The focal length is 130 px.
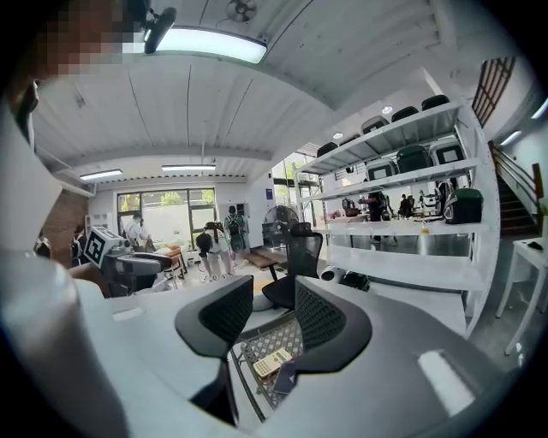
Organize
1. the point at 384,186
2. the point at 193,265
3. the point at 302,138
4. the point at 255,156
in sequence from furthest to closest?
the point at 193,265
the point at 255,156
the point at 302,138
the point at 384,186

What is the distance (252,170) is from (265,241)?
8.489 ft

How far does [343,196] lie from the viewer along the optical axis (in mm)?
1749

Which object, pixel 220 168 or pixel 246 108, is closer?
pixel 246 108

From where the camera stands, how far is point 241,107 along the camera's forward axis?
1.583 metres

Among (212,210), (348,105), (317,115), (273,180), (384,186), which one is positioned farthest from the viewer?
(273,180)

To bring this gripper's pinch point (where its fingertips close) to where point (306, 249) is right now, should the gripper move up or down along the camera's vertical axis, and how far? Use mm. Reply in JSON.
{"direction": "down", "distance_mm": 365}

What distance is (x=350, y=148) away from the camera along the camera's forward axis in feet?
3.754

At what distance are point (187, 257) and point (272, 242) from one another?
2839mm

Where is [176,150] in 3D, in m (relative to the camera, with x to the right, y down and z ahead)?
(-1.959, -1.293, 2.072)

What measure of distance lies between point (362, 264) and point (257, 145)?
2.980 metres

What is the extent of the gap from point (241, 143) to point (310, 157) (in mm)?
6234

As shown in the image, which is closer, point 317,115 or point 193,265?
point 317,115

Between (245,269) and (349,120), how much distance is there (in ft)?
23.701

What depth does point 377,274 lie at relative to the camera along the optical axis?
94.7cm

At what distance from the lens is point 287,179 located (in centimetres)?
609.8

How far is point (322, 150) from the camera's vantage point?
1.546 meters

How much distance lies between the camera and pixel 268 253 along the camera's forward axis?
3790mm

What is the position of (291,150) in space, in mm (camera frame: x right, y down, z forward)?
(375, -1399, 2666)

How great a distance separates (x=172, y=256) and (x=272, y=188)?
427.9 centimetres

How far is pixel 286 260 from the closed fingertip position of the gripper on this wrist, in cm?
317.5

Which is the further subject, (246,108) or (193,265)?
(193,265)

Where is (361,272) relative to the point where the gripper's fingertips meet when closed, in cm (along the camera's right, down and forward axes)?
(86.2, 51.7, 95.9)

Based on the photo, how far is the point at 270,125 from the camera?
2112 mm

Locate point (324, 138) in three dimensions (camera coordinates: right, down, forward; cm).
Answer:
(270.0, -416.3, 619.8)

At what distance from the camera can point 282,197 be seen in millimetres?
5825

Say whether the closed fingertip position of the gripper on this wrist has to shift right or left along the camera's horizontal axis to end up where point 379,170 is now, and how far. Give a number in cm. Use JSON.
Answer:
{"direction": "right", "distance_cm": 104.0}
